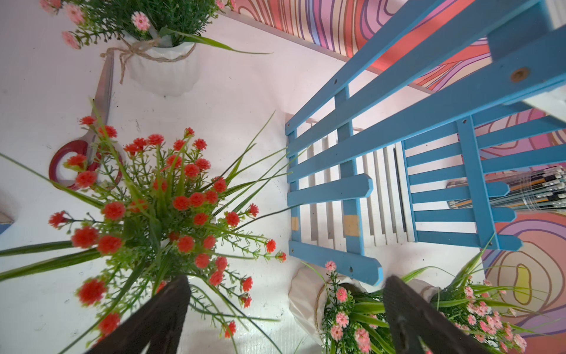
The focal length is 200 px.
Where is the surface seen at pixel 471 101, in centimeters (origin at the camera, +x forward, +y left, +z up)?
(10.7, -10.2, 3.7)

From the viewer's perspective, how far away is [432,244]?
0.465 metres

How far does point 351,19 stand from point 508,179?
0.468m

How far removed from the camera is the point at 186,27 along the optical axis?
0.661 ft

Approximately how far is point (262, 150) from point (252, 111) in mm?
65

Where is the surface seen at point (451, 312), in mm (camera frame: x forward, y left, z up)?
(261, -221, -171)

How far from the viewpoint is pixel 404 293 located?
78 mm

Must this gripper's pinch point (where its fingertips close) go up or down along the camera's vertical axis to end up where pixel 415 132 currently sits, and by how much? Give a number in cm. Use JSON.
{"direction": "up", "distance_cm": 7.6}

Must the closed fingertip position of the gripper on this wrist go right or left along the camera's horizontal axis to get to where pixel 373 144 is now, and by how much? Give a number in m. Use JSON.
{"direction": "right", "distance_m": 0.074}

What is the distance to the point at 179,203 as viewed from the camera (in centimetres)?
12.7

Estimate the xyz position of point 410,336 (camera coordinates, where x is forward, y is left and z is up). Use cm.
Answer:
(7.7, -5.0, -6.0)

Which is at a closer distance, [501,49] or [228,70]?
[501,49]

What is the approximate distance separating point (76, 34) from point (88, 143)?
131mm

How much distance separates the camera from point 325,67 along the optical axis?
0.425m

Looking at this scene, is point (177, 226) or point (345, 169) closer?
point (177, 226)

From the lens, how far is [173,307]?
8.4 centimetres

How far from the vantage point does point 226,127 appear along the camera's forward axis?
311 millimetres

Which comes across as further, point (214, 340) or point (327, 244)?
point (327, 244)

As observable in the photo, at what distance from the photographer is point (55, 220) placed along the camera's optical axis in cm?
11.9

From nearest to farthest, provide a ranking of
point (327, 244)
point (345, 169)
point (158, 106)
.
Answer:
point (345, 169) → point (158, 106) → point (327, 244)

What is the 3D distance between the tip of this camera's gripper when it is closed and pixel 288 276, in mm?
237

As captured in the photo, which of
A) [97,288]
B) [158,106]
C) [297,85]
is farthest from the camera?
[297,85]

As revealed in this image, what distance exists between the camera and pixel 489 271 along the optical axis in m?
0.577

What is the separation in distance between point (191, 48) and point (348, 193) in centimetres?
24.0

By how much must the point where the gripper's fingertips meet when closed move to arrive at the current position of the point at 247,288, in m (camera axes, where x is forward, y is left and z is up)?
(0.048, 0.026, -0.027)

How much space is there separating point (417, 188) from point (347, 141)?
38.9 centimetres

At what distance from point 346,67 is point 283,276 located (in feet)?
0.919
